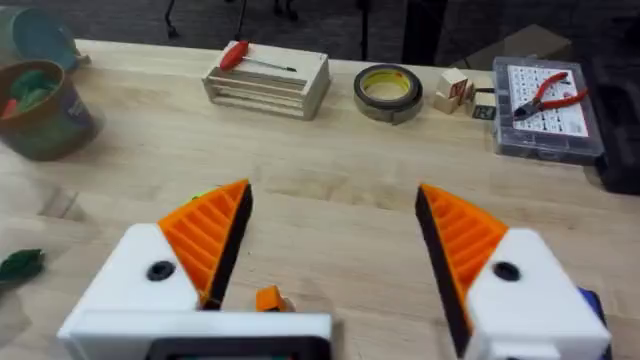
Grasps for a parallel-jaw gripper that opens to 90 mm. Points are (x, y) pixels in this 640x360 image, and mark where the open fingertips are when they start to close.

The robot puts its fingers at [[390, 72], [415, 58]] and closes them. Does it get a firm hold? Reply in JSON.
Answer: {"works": false, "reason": "finger_hits_object"}

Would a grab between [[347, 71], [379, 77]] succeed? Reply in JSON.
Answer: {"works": false, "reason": "finger_hits_object"}

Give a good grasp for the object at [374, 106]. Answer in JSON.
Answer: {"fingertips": [[398, 92], [424, 92]]}

